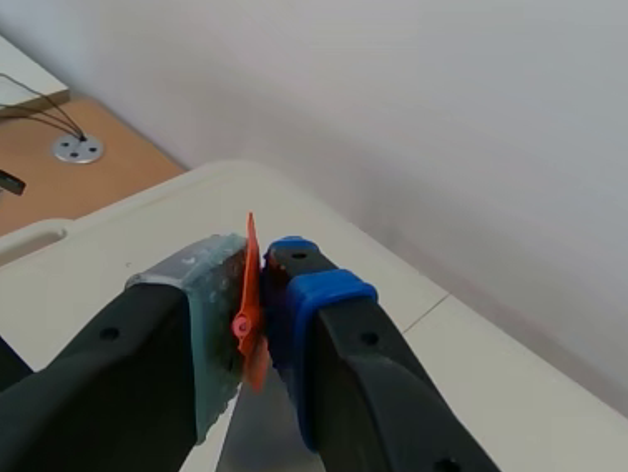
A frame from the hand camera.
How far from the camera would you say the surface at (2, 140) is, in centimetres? About 98.1cm.
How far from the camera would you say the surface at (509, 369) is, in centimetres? About 53.6cm.
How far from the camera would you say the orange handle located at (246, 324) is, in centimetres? About 12.0cm.
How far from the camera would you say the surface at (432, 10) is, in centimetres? About 63.9cm.
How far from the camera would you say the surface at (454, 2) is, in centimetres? About 62.1cm.
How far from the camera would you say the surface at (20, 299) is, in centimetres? About 49.9cm.
